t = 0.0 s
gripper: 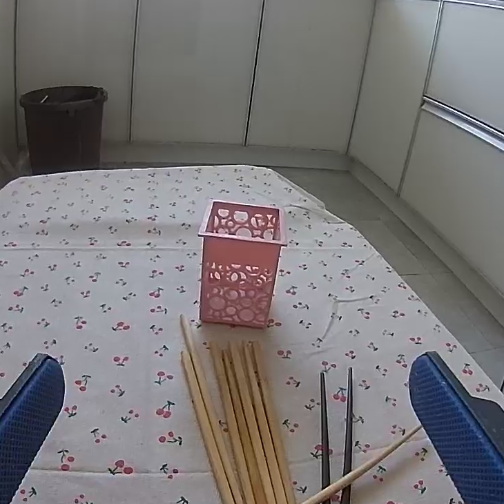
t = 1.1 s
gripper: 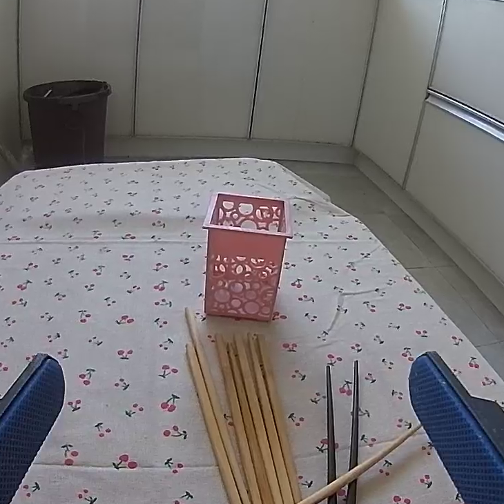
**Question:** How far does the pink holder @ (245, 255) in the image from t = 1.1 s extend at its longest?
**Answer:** Approx. 4.8 inches

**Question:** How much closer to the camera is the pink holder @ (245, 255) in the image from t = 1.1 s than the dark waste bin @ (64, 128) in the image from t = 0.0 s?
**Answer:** 26.3 inches

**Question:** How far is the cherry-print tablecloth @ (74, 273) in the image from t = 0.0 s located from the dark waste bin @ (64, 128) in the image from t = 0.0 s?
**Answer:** Approx. 28.8 inches

